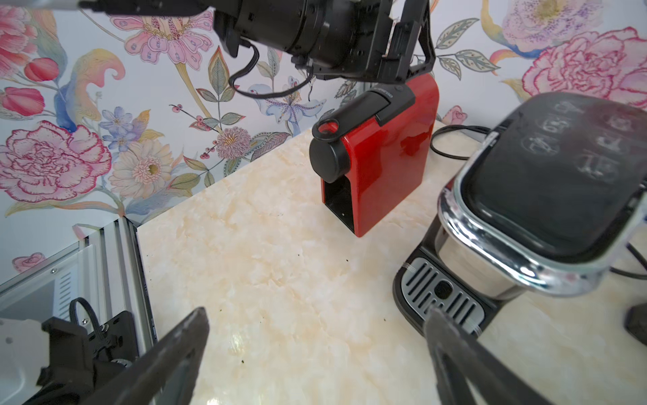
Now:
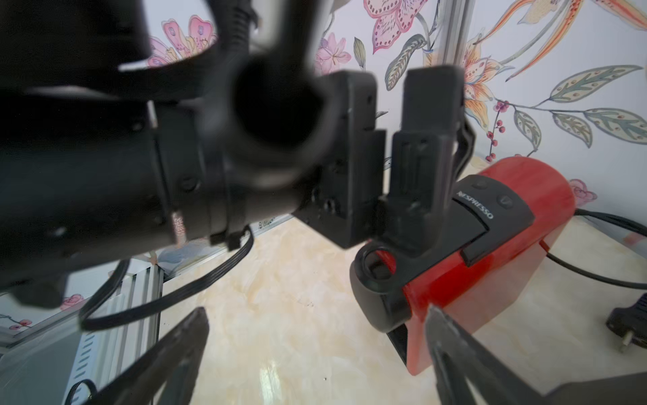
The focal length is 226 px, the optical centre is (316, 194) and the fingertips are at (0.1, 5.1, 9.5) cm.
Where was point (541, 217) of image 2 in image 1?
[421, 105]
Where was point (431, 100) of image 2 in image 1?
out of view
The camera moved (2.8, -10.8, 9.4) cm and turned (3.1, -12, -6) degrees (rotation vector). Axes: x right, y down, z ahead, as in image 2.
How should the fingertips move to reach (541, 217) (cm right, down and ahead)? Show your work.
Match in image 1: (421, 105)
Lens distortion: small, but non-square pixels can throw off triangulation
Estimated depth ≈ 18.6 cm
Right of the camera = (x - centre x) × depth / focal length = (541 - 316) × 18.6 / 226 = 18.5 cm
Down from the camera = (y - centre y) × depth / focal length = (217 - 194) × 18.6 / 226 = 1.9 cm
From the fingertips = (right, down, depth) - fingertips = (18.5, 1.9, 18.6) - (0.1, 5.1, 9.5) = (18.4, -3.2, 9.1) cm
Would the fingertips close on that exact spot? no
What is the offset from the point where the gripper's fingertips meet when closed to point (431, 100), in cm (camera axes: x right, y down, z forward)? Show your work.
Match in image 1: out of view, so can't triangulate
Estimated depth ≈ 8.2 cm
Right of the camera ≈ 4.2 cm
Down from the camera ≈ -3.2 cm
From the fingertips = (right, down, depth) - fingertips = (4.2, -3.2, 8.2) - (0.1, 5.1, 9.5) = (4.1, -8.3, -1.3) cm
Would the fingertips close on that exact spot? no
